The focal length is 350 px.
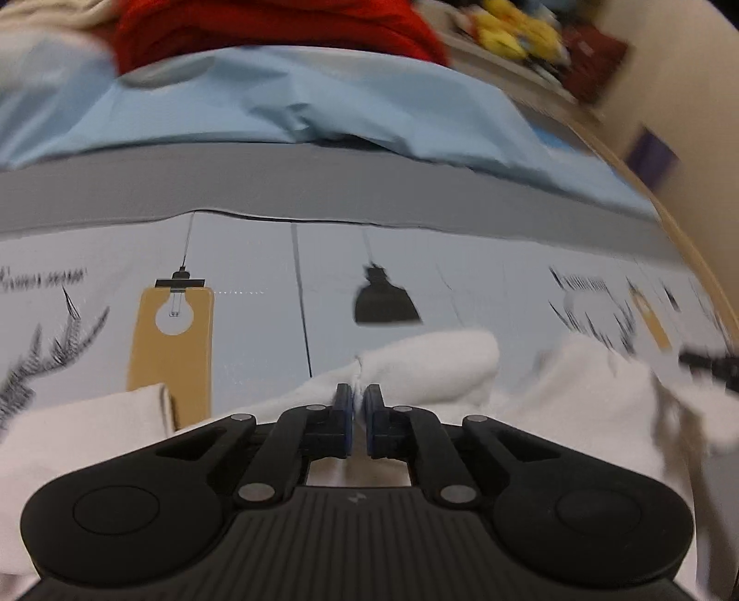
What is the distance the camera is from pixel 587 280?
403mm

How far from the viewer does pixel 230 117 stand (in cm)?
38.8

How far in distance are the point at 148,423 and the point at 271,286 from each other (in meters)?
0.14

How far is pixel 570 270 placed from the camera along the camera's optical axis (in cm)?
40.3

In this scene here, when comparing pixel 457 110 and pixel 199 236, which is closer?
pixel 199 236

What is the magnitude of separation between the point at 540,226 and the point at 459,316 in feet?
0.86

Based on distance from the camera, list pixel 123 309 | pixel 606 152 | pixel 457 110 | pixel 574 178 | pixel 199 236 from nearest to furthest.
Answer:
1. pixel 123 309
2. pixel 199 236
3. pixel 457 110
4. pixel 574 178
5. pixel 606 152

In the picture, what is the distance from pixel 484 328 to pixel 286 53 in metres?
0.44

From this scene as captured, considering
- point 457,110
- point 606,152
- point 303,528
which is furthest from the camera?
point 606,152

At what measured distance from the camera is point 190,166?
34.0 centimetres

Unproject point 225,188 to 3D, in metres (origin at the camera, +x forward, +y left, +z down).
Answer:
(0.329, 0.142, -0.128)

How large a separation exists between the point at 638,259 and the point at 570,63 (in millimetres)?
1035

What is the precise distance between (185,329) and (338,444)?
178mm

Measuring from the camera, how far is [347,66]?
0.40m

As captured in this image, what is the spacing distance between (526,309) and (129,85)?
2.060ft

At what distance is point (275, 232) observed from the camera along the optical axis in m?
0.31

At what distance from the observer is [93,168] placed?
0.30 m

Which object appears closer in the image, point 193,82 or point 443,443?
point 443,443

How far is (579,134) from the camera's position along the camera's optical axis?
100.9 centimetres

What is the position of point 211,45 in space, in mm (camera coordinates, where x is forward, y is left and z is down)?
(353, 215, -381)

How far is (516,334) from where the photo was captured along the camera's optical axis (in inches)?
12.07

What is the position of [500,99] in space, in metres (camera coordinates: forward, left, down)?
(0.463, -0.233, -0.352)

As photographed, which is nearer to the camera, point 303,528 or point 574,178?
point 303,528
